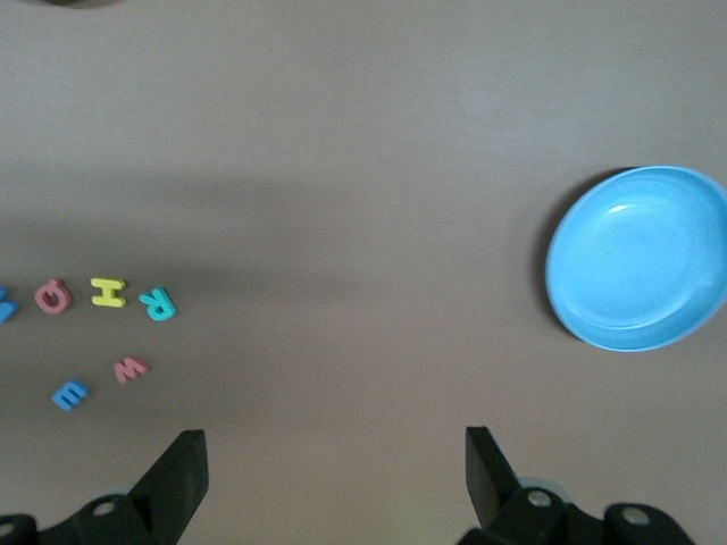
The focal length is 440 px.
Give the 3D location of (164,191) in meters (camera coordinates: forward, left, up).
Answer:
(0.446, 0.206, 0.085)

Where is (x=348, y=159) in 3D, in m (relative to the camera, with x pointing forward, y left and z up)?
(0.440, 0.018, 0.115)

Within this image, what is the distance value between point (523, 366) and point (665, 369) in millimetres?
168

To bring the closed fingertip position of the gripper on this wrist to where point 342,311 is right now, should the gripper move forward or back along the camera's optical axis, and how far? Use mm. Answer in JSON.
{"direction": "forward", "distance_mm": 320}

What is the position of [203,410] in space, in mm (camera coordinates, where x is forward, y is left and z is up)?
(516, 191, -161)

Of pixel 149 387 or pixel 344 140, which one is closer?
pixel 344 140

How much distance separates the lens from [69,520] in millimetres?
101

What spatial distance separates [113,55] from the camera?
413 mm

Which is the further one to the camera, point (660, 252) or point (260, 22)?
point (660, 252)

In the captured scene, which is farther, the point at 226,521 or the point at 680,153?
the point at 226,521

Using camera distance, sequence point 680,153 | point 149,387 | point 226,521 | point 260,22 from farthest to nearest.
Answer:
1. point 226,521
2. point 149,387
3. point 680,153
4. point 260,22

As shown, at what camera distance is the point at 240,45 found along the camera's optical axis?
412 millimetres

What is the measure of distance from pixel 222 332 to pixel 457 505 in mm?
367

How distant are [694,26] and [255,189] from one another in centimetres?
44.8

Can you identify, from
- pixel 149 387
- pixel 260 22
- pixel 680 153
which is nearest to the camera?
pixel 260 22

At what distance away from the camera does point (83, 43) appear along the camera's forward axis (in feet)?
1.346

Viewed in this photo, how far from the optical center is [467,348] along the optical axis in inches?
19.53

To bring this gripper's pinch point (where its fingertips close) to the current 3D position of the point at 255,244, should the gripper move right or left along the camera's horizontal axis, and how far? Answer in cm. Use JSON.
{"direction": "left", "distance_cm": 10.6}

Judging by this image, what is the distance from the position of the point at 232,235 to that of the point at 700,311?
0.503 meters

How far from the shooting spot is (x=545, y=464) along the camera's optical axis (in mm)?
541

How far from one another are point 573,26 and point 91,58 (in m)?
0.457

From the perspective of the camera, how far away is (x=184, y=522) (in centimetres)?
12.8

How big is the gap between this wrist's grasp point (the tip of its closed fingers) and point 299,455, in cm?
41.0

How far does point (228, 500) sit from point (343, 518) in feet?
0.484

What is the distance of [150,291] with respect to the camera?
475 mm

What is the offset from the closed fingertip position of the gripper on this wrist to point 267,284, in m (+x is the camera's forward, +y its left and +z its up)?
(0.310, 0.095, 0.049)

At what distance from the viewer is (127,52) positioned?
1.354 feet
